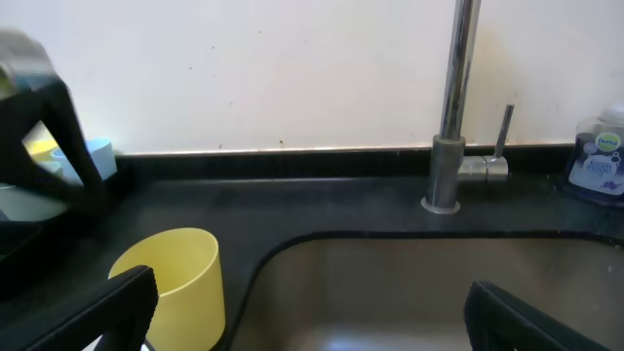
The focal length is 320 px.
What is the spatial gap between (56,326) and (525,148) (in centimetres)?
53.5

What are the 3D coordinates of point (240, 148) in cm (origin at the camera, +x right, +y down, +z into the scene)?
(-11.4, -4.9, 50.5)

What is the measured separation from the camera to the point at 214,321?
241 mm

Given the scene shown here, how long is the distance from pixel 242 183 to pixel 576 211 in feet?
1.466

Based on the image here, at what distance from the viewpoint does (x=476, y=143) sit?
47.4 centimetres

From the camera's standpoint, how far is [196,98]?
47.5cm

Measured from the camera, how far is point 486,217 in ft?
1.253

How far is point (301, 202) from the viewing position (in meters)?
0.439

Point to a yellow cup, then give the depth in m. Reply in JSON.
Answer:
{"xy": [175, 278], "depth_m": 0.262}

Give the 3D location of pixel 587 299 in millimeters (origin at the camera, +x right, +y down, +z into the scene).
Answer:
(317, 138, 364)

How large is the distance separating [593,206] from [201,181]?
0.542m

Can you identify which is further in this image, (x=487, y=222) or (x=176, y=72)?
(x=176, y=72)

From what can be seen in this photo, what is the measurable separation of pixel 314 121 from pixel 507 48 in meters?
0.276

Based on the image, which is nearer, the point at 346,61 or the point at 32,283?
the point at 32,283

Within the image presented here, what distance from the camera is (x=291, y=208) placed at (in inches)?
16.86

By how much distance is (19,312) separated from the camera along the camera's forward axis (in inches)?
11.88

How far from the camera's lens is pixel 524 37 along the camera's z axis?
1.344 ft
